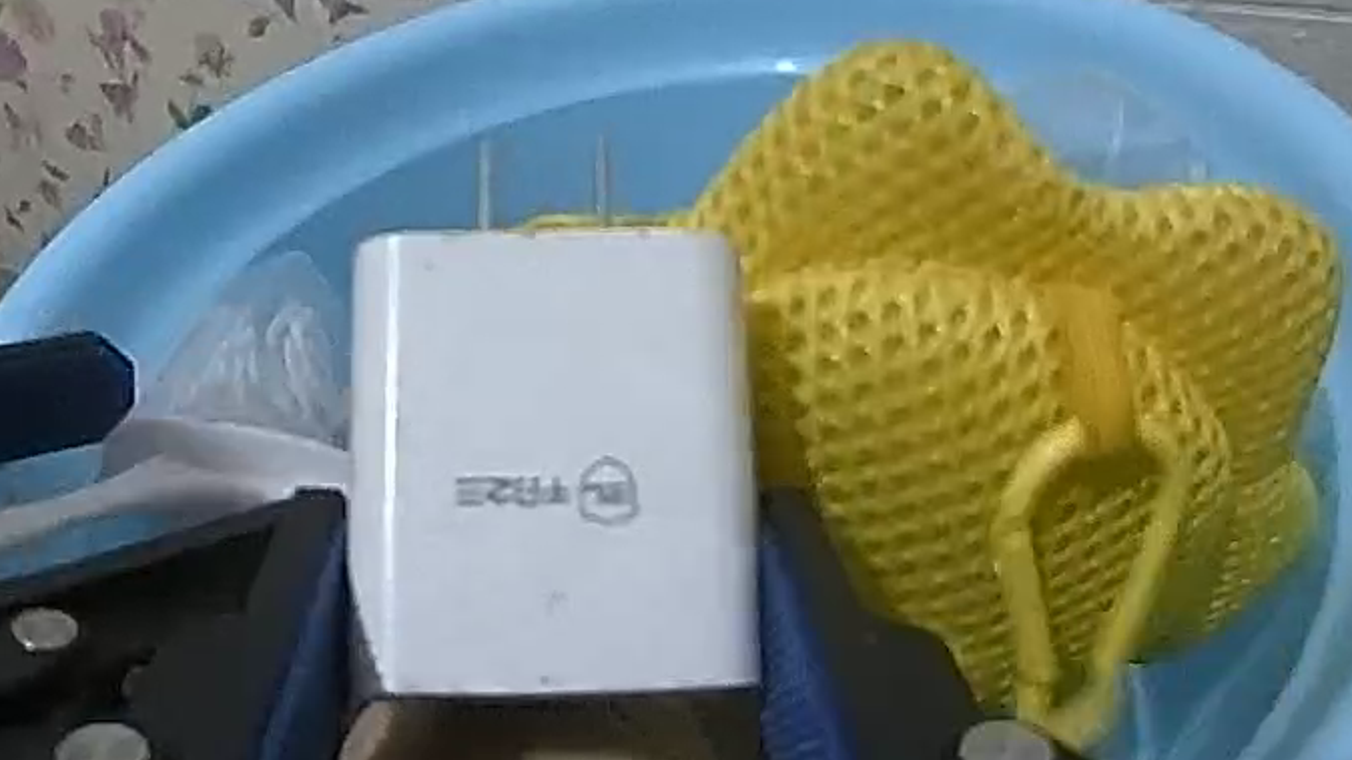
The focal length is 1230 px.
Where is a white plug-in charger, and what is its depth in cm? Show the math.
Pixel: (550, 516)
Opposite edges: (546, 234), (555, 695)
Apparent span = √((555 − 546)² + (695 − 234)²) = 461 px
Real span ≈ 4.3 cm
Distance = focal length × real span / apparent span = 1230 × 4.3 / 461 = 11.5 cm
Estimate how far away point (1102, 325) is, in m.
0.121
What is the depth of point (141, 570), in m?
0.127
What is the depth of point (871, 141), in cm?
12.7
